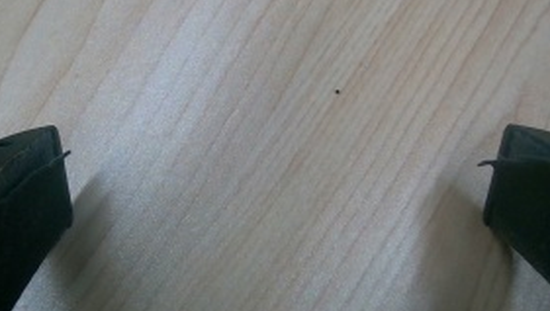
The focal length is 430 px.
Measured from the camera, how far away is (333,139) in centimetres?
10.8

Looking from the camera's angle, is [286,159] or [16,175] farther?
[286,159]

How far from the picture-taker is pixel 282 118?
109mm

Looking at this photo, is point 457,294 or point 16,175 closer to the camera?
point 16,175

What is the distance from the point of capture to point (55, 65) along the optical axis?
0.109 m

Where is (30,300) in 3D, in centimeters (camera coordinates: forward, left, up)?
(9.0, 5.4, -3.2)

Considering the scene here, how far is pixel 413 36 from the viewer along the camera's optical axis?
121mm

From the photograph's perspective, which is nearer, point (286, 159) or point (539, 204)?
point (539, 204)

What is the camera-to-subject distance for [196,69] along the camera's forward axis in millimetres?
112

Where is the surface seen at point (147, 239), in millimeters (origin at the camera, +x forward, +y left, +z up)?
(96, 29, -19)

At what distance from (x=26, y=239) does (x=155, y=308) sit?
3.4cm

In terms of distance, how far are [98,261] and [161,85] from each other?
4.6 centimetres

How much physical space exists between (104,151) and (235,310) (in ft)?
0.160

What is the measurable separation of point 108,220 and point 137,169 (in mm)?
14

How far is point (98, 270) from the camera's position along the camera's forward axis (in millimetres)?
93

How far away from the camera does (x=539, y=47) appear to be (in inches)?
4.78

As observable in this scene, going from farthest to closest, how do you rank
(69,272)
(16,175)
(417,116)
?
(417,116) > (69,272) > (16,175)

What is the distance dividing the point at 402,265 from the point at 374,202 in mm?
15

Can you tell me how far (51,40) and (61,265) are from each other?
6.1 centimetres

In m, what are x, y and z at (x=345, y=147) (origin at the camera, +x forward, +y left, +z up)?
(0.108, -0.017, 0.002)

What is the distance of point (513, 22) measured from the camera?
0.407ft

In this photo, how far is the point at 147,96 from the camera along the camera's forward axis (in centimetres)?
10.8

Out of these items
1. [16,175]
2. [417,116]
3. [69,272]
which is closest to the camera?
[16,175]
